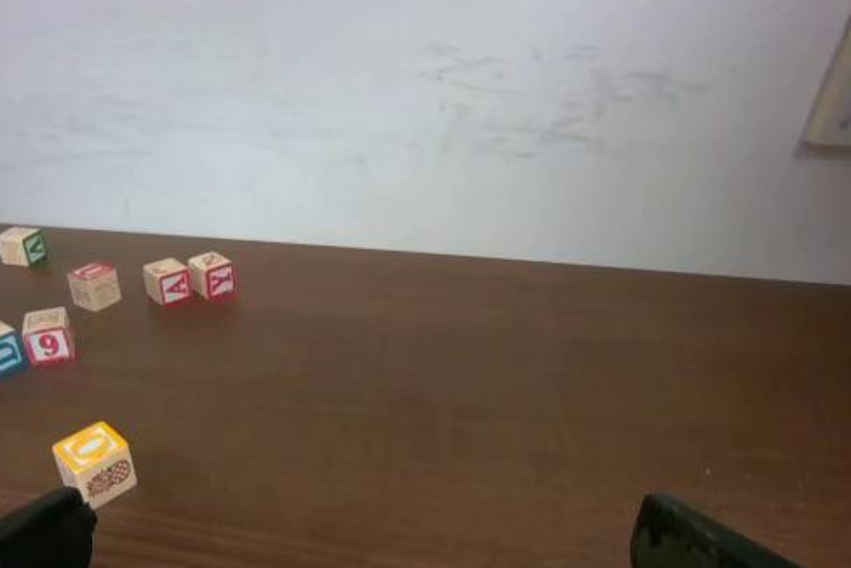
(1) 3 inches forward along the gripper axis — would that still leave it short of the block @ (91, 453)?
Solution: Yes.
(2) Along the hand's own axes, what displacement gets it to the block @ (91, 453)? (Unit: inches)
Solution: Shift 5.7 inches left, 4.9 inches down and 6.7 inches forward.
